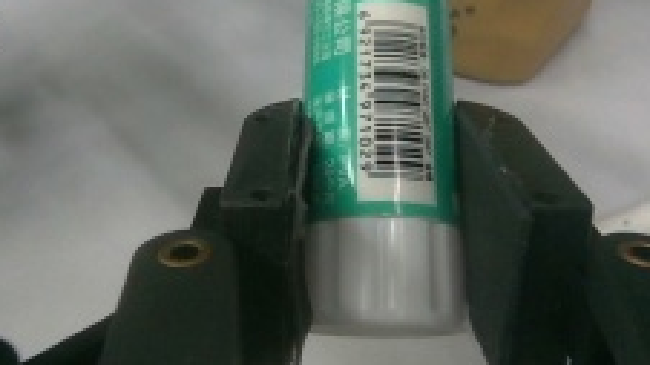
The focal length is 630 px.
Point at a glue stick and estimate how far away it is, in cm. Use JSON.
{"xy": [381, 242], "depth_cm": 7.5}
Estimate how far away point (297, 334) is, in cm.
7.4
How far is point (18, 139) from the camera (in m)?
0.285
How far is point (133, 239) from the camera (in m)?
0.232
